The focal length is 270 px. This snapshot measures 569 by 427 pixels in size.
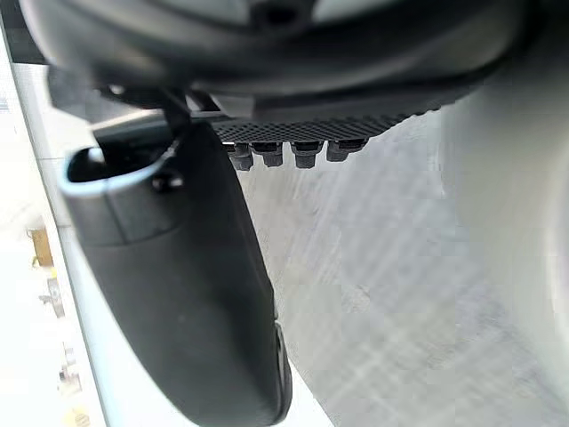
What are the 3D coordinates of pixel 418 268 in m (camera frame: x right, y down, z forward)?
(0.335, 0.128, 0.691)

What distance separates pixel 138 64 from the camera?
0.047 metres

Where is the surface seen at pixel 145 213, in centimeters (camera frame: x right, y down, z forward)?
(-2.3, -0.1, 4.2)

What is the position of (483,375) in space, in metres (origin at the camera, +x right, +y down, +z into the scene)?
(0.457, 0.368, 0.622)

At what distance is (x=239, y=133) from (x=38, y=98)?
142.0 cm

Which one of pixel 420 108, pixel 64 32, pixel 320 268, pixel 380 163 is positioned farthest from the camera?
pixel 320 268

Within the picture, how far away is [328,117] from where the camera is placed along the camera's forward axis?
66 mm

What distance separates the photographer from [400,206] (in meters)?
0.696

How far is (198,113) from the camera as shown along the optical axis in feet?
0.202

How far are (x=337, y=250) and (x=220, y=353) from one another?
86.1 cm

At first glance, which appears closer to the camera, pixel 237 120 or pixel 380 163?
pixel 237 120

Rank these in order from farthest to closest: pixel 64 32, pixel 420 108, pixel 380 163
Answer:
pixel 380 163 → pixel 420 108 → pixel 64 32

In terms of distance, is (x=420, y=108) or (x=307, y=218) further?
(x=307, y=218)

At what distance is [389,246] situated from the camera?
0.741 meters

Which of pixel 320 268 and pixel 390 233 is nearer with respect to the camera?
pixel 390 233

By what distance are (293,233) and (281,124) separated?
3.234 ft

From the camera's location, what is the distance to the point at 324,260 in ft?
3.109

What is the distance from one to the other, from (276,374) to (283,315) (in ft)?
4.019

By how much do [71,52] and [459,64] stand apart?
6.8 centimetres

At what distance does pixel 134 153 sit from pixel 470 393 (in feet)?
2.895

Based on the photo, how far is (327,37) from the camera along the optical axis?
4.4 centimetres

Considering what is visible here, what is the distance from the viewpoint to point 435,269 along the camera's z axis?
0.659 metres

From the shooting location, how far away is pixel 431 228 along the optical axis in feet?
2.119
